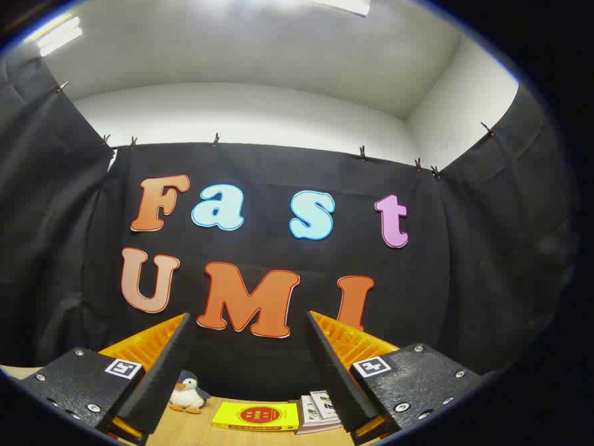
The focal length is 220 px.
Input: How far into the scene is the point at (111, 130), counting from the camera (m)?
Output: 1.45 m
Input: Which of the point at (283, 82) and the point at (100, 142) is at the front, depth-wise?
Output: the point at (100, 142)
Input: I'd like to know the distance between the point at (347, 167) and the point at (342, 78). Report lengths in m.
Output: 1.86 m
